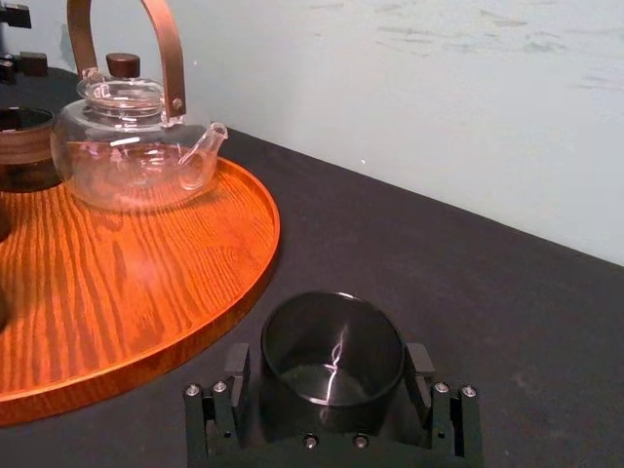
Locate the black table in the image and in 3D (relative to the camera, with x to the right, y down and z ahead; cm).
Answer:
(459,283), at (12.0, 3.5, 31.5)

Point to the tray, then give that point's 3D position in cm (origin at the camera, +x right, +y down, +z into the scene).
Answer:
(146, 292), at (-11.6, 3.7, 26.5)

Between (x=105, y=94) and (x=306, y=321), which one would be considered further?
(x=105, y=94)

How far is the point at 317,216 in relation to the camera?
0.380 meters

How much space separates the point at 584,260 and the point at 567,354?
0.143m

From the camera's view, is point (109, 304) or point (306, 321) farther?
point (109, 304)

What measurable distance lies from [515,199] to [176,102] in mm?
344

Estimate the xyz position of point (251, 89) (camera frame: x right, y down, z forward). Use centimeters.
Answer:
(-8.7, -20.9, 52.9)

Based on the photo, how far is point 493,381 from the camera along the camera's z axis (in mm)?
236

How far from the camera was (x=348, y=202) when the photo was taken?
413 millimetres

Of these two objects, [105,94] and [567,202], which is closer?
[105,94]

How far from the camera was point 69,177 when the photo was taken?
327 mm

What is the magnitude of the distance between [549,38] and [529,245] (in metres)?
0.187

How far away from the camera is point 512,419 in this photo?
216 millimetres

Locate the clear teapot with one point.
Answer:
(128, 166)

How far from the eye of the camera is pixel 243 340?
24.3 cm

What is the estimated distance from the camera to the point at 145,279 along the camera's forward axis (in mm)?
276

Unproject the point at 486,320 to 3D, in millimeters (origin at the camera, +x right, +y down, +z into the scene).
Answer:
(127, 59, 281)

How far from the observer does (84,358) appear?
0.216m

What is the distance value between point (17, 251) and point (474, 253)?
379 mm
